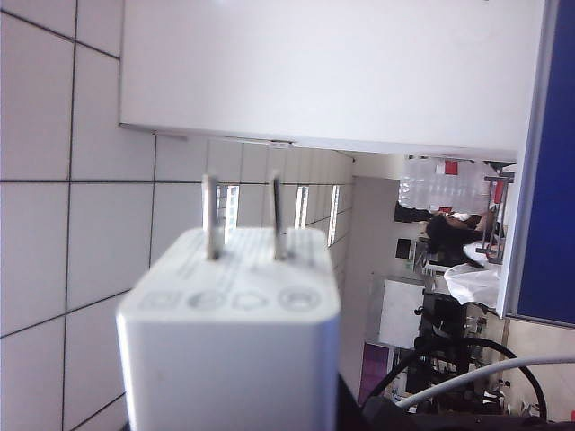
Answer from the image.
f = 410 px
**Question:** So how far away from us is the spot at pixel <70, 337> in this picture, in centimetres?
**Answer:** I'd estimate 156.8 cm.

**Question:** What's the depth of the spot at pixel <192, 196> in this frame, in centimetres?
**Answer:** Roughly 211.5 cm.

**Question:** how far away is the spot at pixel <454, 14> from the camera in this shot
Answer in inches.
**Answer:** Looks like 50.0 in.

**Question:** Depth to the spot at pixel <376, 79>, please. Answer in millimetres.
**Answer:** Its depth is about 1363 mm.

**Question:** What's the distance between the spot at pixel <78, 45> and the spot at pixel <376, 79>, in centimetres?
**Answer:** The distance is about 102.7 cm.

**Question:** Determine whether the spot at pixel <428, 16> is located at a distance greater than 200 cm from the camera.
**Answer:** no

